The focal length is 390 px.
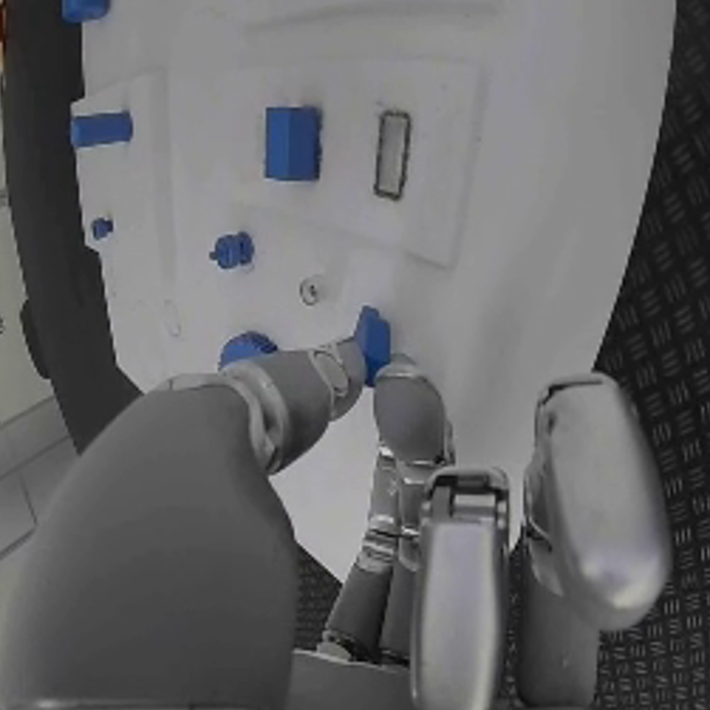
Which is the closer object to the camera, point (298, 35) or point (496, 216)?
point (496, 216)

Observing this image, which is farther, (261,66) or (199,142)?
(199,142)

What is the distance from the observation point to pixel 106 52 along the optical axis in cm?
22.7

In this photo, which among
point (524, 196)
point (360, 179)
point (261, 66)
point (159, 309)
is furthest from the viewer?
point (159, 309)

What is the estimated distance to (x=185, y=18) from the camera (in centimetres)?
17.3

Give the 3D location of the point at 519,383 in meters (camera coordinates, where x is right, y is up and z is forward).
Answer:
(0.057, -0.006, 0.128)

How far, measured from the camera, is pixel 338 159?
0.139 meters

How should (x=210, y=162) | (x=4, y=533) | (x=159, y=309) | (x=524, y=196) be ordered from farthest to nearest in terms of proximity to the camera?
(x=4, y=533) → (x=159, y=309) → (x=210, y=162) → (x=524, y=196)

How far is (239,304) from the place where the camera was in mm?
207

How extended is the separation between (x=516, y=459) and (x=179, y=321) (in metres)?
0.224

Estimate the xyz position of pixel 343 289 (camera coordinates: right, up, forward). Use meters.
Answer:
(-0.005, 0.022, 0.163)

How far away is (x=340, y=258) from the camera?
159 millimetres

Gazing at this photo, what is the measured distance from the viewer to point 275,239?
17.8 centimetres

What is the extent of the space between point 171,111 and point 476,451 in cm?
21.8

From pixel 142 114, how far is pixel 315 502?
0.214m

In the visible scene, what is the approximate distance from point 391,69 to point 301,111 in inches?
1.31

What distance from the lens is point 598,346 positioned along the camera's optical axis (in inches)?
4.31

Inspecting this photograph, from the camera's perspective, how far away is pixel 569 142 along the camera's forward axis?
0.328 feet

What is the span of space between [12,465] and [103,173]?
2421 mm

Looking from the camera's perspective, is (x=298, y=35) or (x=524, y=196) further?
(x=298, y=35)

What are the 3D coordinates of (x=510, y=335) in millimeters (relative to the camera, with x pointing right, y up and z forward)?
(52, 6, 126)

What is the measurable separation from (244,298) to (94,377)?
421mm

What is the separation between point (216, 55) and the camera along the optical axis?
0.550 ft
